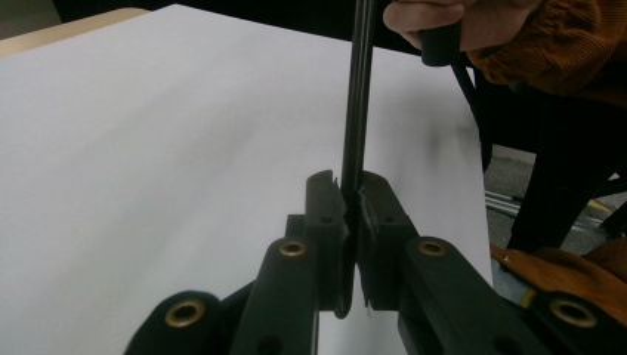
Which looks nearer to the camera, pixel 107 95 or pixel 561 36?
pixel 561 36

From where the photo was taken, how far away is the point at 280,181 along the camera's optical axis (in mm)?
244

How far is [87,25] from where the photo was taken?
1.557 ft

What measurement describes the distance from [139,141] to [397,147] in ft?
0.726

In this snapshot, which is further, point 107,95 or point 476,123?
point 476,123

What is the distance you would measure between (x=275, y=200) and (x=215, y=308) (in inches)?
6.78

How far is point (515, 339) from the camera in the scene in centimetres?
4.6

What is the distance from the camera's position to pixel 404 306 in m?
0.074

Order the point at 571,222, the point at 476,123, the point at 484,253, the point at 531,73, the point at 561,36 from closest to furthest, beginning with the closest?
the point at 484,253 < the point at 561,36 < the point at 531,73 < the point at 476,123 < the point at 571,222

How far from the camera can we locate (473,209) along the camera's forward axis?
244 mm

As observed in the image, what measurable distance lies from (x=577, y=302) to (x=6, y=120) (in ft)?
1.207

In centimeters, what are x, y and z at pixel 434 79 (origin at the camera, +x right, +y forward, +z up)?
(15.9, 42.3, 13.0)

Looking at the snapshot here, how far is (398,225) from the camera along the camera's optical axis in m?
0.077

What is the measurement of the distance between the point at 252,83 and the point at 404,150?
183 mm

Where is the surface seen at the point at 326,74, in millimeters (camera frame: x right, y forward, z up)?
(15, 397, 127)

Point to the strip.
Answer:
(357, 95)

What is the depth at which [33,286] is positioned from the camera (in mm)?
163

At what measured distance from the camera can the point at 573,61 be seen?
0.816 feet
